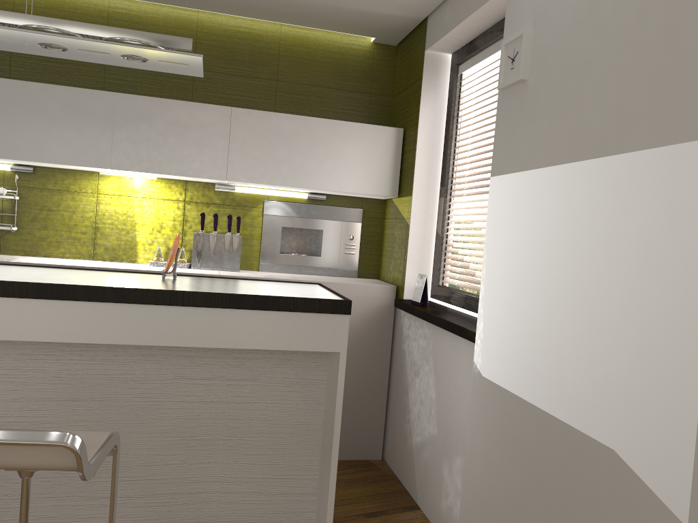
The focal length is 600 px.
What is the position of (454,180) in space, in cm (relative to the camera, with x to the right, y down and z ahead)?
(61, -47, 351)

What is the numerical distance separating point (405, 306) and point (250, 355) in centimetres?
124

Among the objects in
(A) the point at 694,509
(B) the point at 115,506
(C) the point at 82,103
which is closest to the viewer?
(A) the point at 694,509

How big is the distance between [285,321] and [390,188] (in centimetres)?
180

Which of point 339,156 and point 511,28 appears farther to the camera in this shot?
point 339,156

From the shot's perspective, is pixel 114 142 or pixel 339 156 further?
pixel 339 156

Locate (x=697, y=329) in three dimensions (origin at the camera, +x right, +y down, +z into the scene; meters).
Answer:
(0.76, 0.15, 1.31)

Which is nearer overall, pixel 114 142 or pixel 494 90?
pixel 114 142

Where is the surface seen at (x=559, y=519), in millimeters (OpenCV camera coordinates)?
(610, 746, 1748)

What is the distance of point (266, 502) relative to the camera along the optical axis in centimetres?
242

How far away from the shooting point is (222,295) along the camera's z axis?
2.13 metres

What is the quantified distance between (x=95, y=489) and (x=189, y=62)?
5.45 feet

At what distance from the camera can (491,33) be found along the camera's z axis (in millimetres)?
3043

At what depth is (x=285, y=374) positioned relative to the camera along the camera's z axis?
2409 mm

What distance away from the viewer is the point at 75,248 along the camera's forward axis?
3.70 metres

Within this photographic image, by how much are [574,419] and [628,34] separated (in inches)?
41.9

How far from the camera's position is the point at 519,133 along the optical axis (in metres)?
2.14

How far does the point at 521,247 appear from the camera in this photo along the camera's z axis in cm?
207

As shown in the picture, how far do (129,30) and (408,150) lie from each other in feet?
6.14

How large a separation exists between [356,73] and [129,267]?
192cm

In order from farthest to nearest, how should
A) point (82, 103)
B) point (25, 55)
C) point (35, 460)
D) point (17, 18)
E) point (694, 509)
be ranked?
point (25, 55) → point (82, 103) → point (17, 18) → point (35, 460) → point (694, 509)

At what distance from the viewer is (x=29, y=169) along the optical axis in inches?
141

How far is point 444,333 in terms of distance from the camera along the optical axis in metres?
2.97
